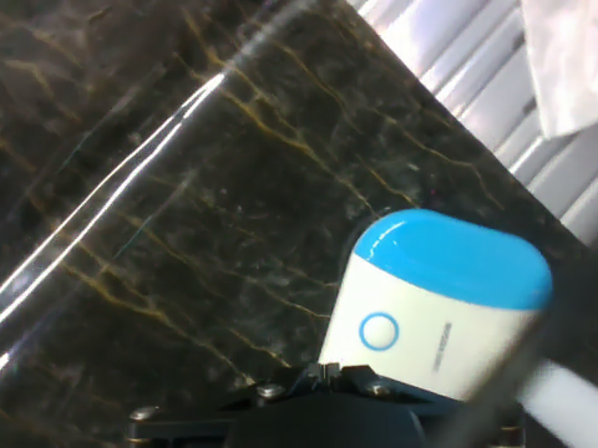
the button at (379, 325) breadth (inches): 1.0
estimated depth of the button at (379, 325) (inches): 15.0
